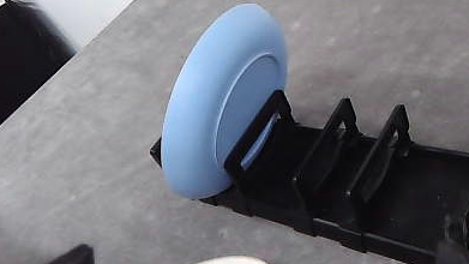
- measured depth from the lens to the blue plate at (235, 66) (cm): 46.7
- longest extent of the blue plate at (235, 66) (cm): 18.4
